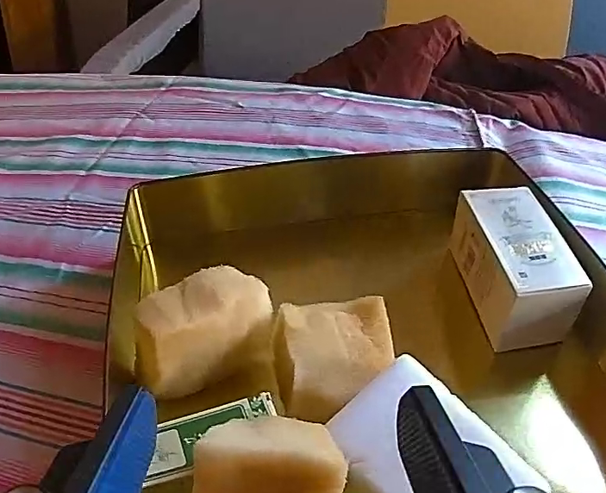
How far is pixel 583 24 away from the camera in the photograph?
897 millimetres

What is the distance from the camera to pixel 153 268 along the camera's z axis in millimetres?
355

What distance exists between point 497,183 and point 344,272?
0.455 ft

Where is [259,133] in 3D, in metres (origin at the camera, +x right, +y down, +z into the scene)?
(-0.040, -0.107, 0.495)

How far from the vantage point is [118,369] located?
0.777 feet

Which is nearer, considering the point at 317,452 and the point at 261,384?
the point at 317,452

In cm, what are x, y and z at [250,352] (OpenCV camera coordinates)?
(-2.7, 5.5, 27.1)

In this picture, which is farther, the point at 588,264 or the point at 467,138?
the point at 467,138

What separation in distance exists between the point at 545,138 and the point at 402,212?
0.756 feet

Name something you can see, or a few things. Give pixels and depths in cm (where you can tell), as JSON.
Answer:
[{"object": "green card box", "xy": [196, 427]}, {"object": "white foam block", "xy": [374, 433], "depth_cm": 21.3}, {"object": "white carton", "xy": [521, 269], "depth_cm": 28.0}, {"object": "dark red garment", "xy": [546, 88], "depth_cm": 62.3}]

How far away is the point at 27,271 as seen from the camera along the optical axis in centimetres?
35.2

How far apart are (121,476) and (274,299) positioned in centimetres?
24.0

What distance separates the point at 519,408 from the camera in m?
0.270

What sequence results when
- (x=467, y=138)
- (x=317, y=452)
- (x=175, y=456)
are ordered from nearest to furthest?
1. (x=317, y=452)
2. (x=175, y=456)
3. (x=467, y=138)

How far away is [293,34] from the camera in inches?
39.75

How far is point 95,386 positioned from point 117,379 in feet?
0.204

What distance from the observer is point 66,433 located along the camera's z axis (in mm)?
254

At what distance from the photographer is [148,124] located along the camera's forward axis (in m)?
0.516
